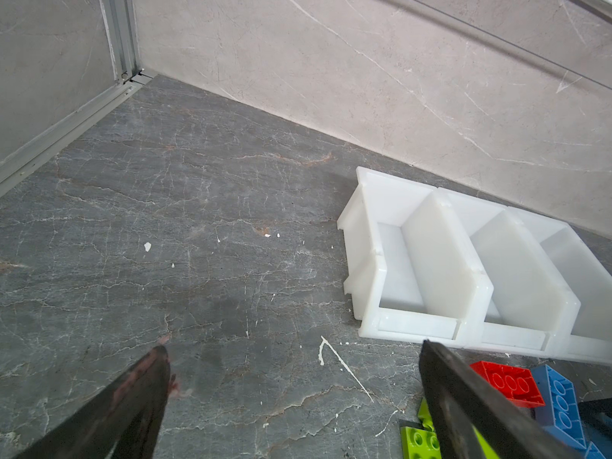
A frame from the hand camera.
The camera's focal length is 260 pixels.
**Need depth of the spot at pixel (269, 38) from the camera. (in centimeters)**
43.4cm

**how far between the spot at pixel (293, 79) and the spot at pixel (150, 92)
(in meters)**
0.249m

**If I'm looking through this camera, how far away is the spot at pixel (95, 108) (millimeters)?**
394mm

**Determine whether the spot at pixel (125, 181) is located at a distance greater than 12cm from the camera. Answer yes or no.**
yes

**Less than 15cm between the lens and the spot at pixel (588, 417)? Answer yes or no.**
no

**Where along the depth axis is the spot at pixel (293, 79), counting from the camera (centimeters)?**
47.6cm

